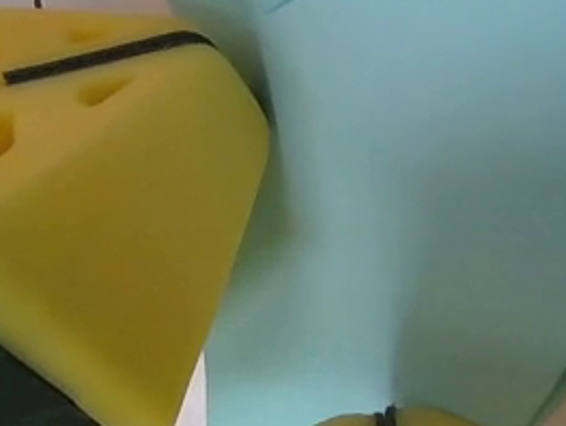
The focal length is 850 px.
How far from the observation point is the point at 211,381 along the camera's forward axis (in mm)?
143

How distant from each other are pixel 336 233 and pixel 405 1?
31 mm

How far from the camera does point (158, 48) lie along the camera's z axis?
0.094m

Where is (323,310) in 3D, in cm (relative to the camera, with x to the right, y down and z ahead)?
(0.5, 1.2, 10.4)

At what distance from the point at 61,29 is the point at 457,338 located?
2.24 inches

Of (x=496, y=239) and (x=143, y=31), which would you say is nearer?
(x=496, y=239)

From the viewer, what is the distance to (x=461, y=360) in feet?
0.275

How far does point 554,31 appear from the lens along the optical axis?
0.061 m

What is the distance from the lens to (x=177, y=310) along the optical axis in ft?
0.295

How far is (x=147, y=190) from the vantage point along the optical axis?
0.281ft

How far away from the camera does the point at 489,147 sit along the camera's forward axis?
0.233ft

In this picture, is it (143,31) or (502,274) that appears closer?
(502,274)

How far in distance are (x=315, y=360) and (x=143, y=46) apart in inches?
1.75

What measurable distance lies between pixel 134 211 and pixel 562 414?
0.145ft

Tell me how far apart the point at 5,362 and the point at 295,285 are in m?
0.039

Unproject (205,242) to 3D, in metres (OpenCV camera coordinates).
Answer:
(-0.008, 0.003, 0.093)

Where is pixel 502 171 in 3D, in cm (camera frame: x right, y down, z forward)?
(1.9, -0.4, 7.1)

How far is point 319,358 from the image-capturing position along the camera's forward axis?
0.109 metres

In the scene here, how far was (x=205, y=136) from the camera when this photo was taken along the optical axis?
92 millimetres

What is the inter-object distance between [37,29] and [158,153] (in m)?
0.027
